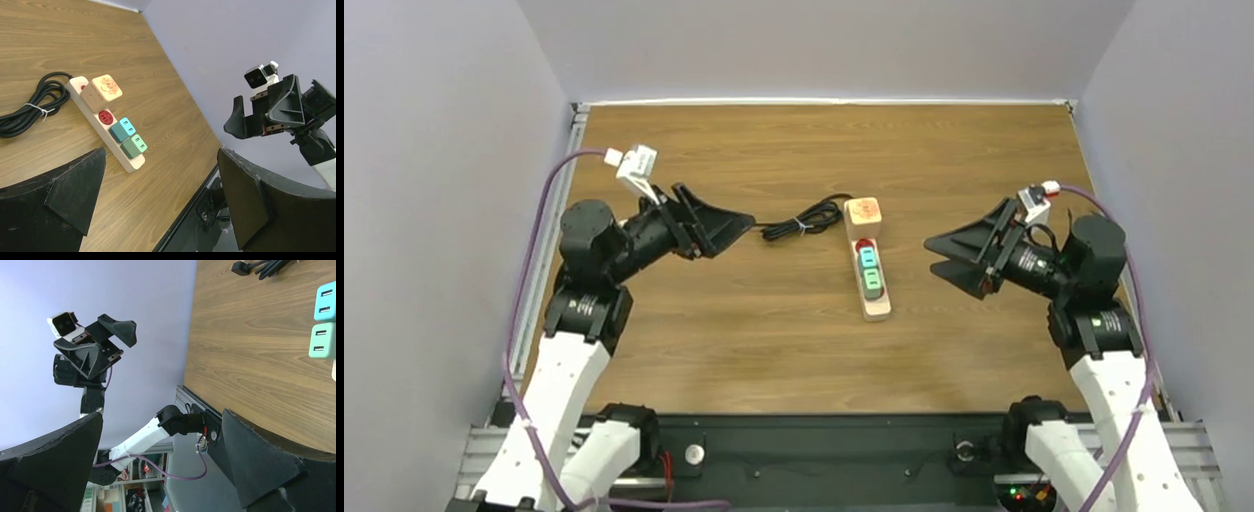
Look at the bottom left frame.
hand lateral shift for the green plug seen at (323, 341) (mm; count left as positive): -180
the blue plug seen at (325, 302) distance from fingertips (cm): 23
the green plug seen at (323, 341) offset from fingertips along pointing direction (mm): 107
